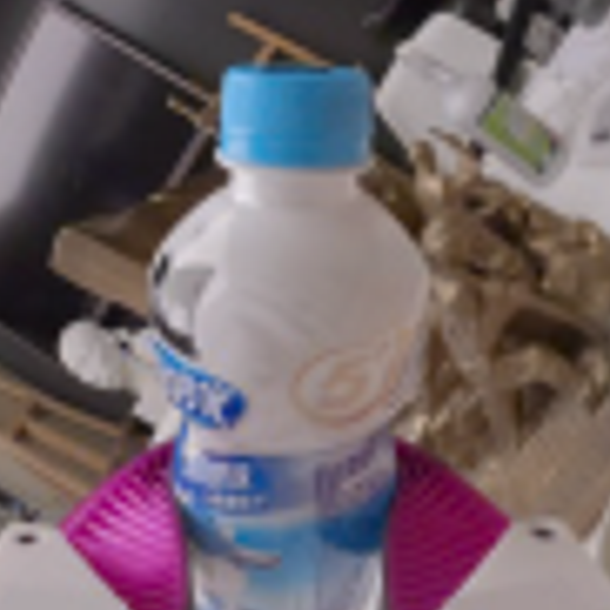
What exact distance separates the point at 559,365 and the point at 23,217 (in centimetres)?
248.8

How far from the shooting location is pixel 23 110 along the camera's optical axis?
216.3 centimetres

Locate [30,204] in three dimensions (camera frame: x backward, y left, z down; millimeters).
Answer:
(-2336, 1201, -410)

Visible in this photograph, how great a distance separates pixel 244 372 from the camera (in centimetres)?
8.6

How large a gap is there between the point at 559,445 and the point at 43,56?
2.37m

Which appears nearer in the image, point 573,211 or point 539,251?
point 539,251

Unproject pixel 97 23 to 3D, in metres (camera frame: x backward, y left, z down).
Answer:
(-2.042, 0.836, -1.105)

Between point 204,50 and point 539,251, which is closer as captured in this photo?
point 539,251

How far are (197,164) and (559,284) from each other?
1.97 meters

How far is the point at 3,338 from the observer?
272.1cm

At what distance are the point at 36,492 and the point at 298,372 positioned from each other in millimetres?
3090

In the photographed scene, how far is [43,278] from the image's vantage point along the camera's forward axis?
247.8 centimetres

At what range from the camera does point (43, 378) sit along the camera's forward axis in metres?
2.80

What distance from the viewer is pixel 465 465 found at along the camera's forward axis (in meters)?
0.44

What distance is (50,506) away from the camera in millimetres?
2717

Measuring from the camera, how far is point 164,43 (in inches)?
82.97

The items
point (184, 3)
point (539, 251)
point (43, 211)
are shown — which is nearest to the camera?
point (539, 251)

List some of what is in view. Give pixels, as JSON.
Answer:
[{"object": "clear water bottle", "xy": [284, 331]}]
